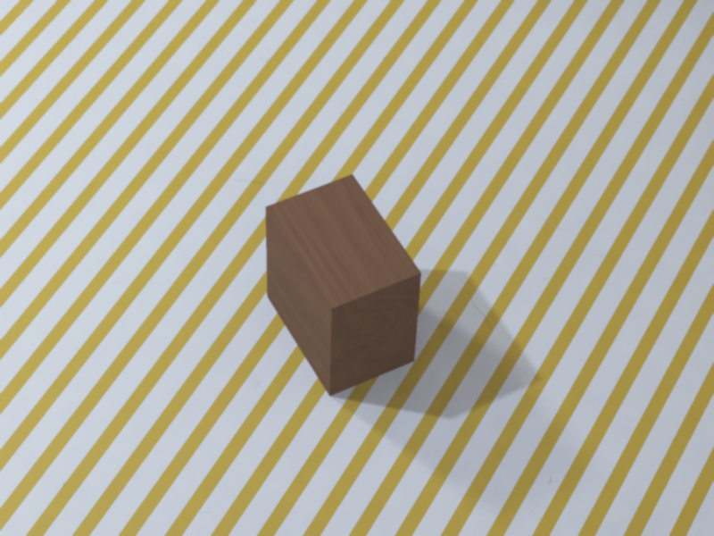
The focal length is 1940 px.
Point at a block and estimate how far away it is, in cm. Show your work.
Pixel: (342, 283)
Endpoints: (289, 197), (396, 368)
Size in the image = sqrt((396 - 289)^2 + (368 - 197)^2) = 202 px
Actual size: about 6.1 cm
Depth = focal length * actual size / size in the image = 1940 * 6.1 / 202 = 58.6 cm
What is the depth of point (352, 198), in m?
0.569
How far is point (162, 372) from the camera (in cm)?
58.0
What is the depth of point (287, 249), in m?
0.561
